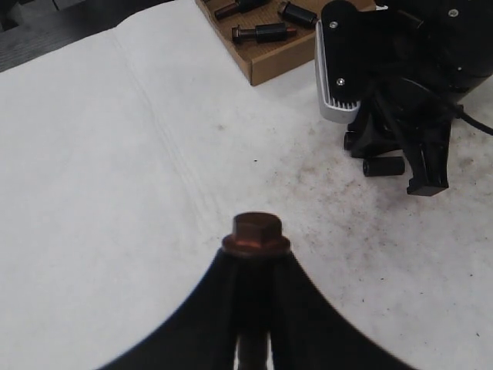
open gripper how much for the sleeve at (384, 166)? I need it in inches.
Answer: 0.7 in
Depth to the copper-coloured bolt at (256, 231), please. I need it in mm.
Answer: 105 mm
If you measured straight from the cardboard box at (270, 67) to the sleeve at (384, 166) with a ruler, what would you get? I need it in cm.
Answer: 15.3 cm
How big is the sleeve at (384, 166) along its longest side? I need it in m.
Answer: 0.036 m
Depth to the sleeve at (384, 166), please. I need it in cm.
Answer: 35.2 cm
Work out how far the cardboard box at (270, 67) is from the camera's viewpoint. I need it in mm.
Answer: 400 mm
